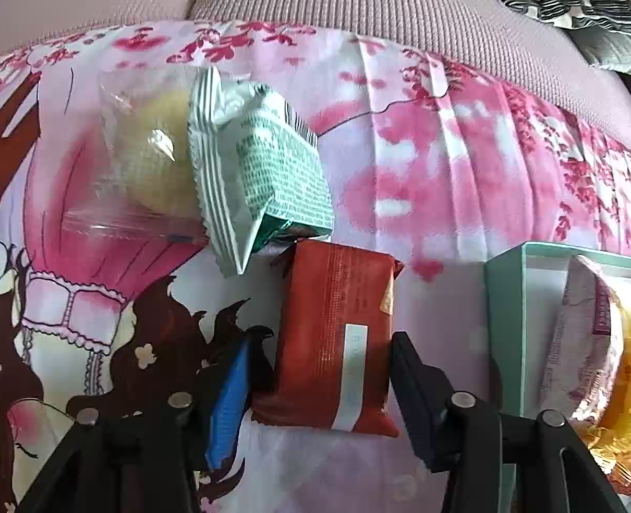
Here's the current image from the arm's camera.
Relative to the camera, the printed cloth located at (424, 169) sits at a depth of 16.4 centimeters.
Measured point to point, the red packet located at (335, 343) and the printed cloth located at (424, 169) are 10.9 centimeters apart.
Of the red packet located at (335, 343) and the surface at (412, 103), the one farther from the camera is the surface at (412, 103).
For the surface at (231, 380) versus the surface at (515, 307), the deeper object is the surface at (515, 307).
